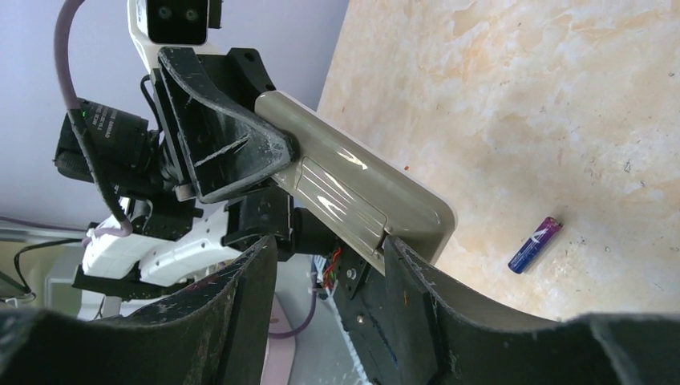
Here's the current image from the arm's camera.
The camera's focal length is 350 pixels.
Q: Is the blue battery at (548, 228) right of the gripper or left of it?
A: Right for the blue battery at (548, 228).
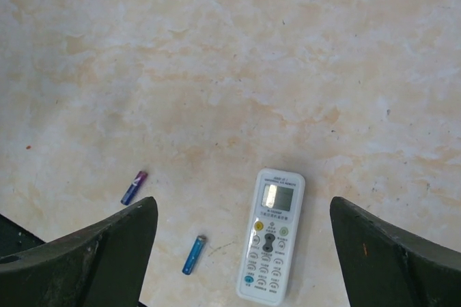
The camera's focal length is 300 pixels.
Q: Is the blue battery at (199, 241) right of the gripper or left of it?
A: Left for the blue battery at (199, 241).
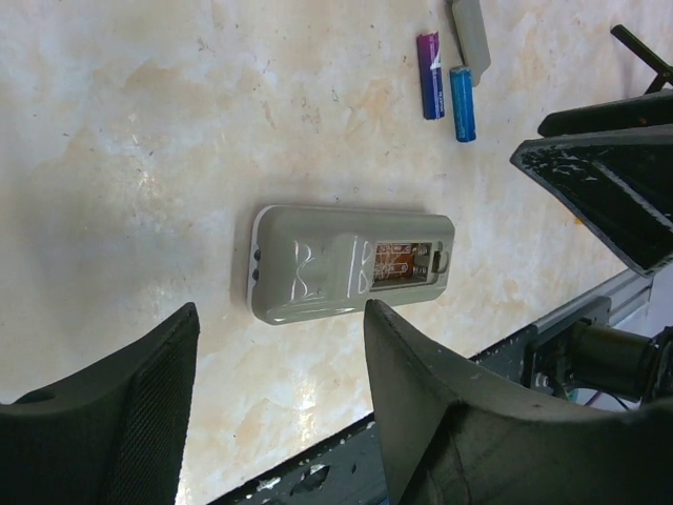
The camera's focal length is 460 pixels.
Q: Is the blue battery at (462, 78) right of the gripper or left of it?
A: Right for the blue battery at (462, 78).
